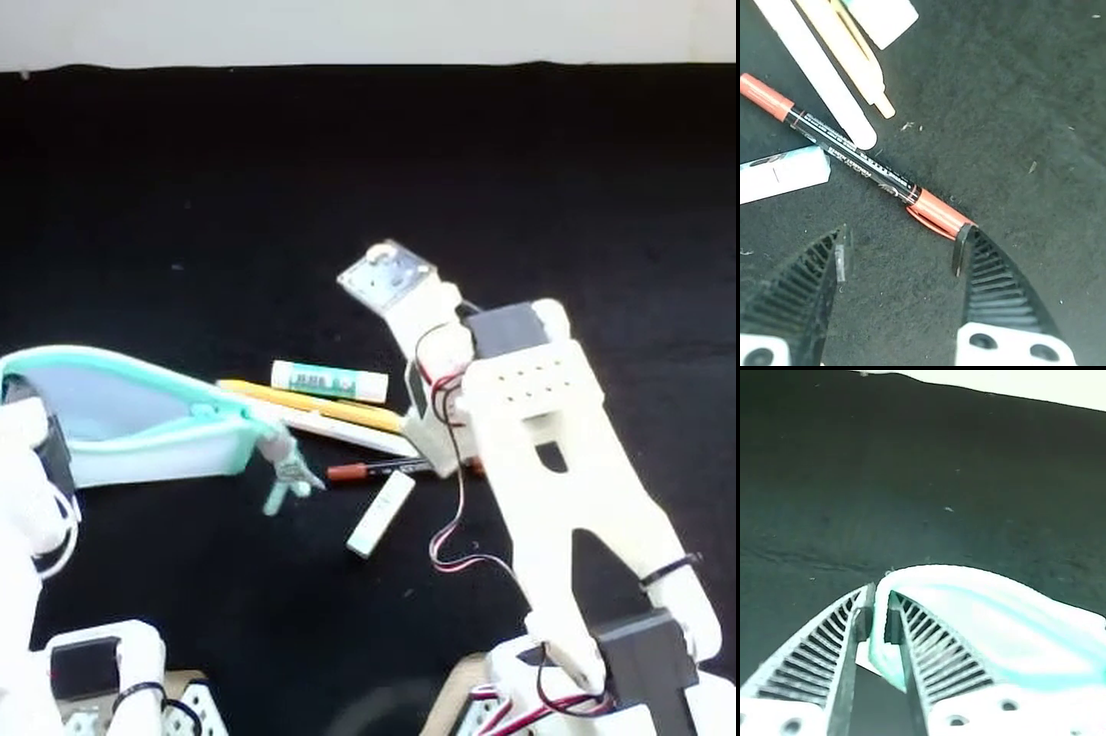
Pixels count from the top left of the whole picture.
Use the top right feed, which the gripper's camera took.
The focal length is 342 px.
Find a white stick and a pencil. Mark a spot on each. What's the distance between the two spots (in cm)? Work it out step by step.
White stick: at (819, 72), depth ≈ 16.7 cm
Pencil: at (854, 54), depth ≈ 16.6 cm
Offset across the image ≈ 1.9 cm
Depth offset = 16.7 - 16.6 = 0.1 cm
Straight-line distance = √(offset across the image² + depth offset²) = √(1.9² + 0.1²) = 1.9 cm
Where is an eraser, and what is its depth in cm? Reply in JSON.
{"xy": [766, 178], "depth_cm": 17.1}
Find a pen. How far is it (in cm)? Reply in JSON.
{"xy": [854, 156], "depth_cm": 18.1}
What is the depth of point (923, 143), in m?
0.186
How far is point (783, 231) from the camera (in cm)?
20.1
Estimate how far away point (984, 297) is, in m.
0.092
